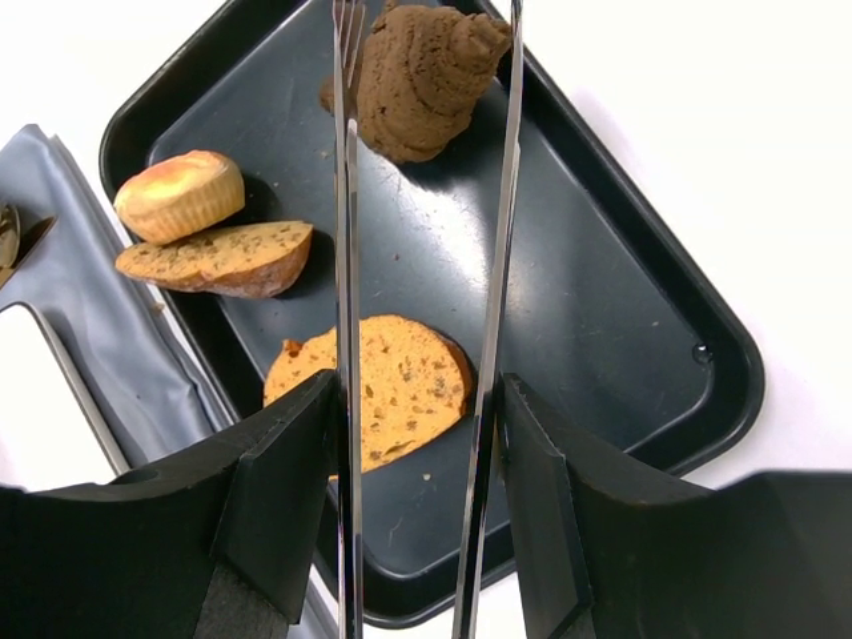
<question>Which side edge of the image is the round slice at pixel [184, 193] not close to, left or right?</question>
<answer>right</answer>
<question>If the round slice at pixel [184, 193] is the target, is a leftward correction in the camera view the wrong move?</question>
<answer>no</answer>
